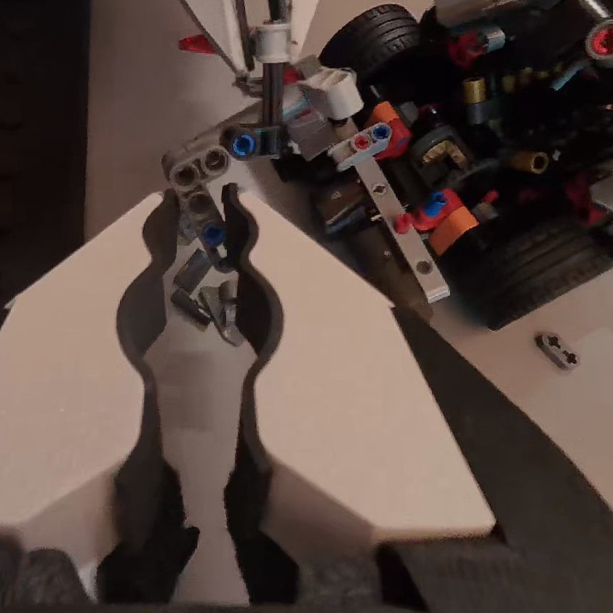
Quick check: how far is pixel (393, 105) from pixel (211, 429)? (Unit: centimetres)
14.1 cm
Going by depth from the camera, is pixel (220, 44) the nearer one relative to pixel (565, 433)?
yes
How far back from the lens is pixel (45, 245)? (Unit: centimetres)
18.0 cm
Could you estimate how far pixel (609, 317) is from the camera? (Unit: centimetres)
25.1 cm
